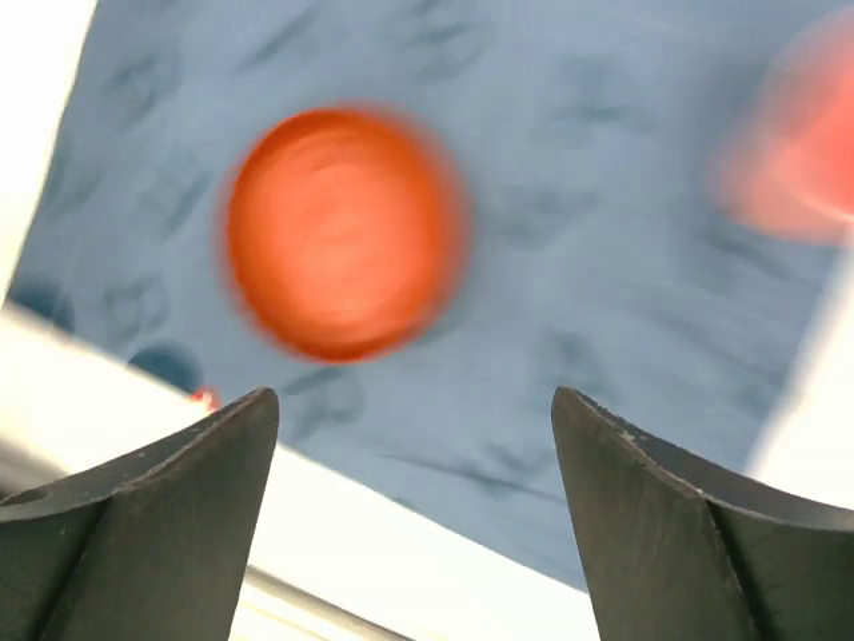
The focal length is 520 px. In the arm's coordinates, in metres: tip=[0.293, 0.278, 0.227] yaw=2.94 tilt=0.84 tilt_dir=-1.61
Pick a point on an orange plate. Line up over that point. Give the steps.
Orange plate: at (344, 230)
Going straight down, the gripper lands at: (474, 340)
Error right in the picture ≈ -0.093 m
Error up in the picture ≈ 0.077 m
Picture right, in the arm's axes = (cos(yaw), sin(yaw)) = (cos(2.94), sin(2.94)) = (-0.980, 0.200)
Picture up, in the arm's axes = (-sin(yaw), cos(yaw)) = (-0.200, -0.980)
Move = error right * picture right + error up * picture up = -0.093 * (-0.980, 0.200) + 0.077 * (-0.200, -0.980) = (0.076, -0.094) m
New position = tip + move = (0.293, 0.278) + (0.076, -0.094) = (0.369, 0.184) m
Length of the move = sqrt(0.076^2 + (-0.094)^2) = 0.121 m
Lined up before the move (within 0.02 m)? 0.121 >= 0.02, so no
